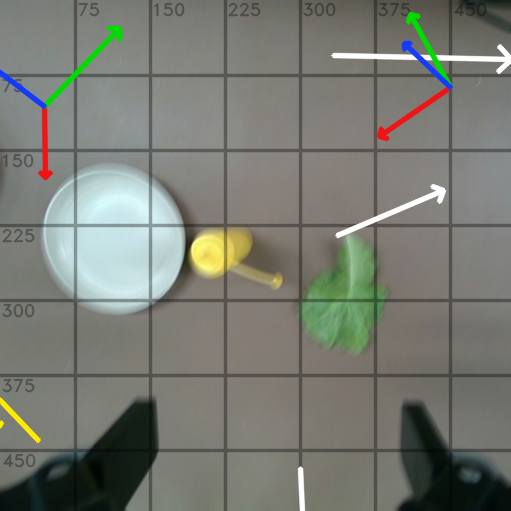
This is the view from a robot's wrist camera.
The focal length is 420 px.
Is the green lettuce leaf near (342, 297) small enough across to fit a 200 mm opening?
yes
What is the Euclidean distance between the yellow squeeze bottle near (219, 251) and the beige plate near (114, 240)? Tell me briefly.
Close to 232 mm.
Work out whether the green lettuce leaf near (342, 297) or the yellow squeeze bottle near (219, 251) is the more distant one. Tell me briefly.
My answer is the green lettuce leaf.
